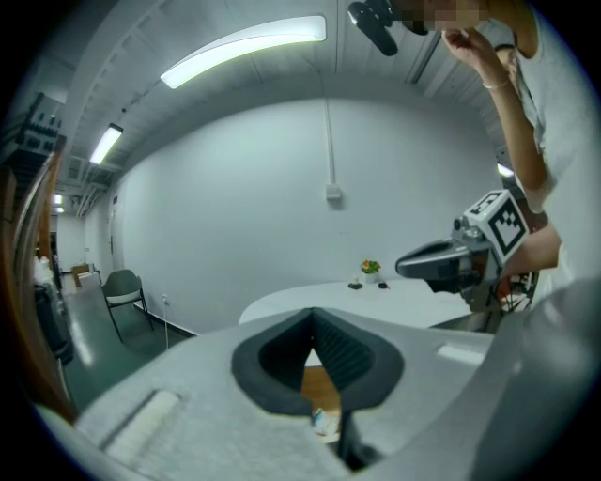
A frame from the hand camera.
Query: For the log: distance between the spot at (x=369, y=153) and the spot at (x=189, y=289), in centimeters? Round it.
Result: 179 cm.
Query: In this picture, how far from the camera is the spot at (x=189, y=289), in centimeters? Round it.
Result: 101 cm.
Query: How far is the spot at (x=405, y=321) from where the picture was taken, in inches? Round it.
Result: 15 in.
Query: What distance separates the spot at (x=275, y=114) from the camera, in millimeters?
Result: 880 mm.
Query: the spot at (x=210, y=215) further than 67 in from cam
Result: No.
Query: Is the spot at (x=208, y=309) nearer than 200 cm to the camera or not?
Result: Yes.
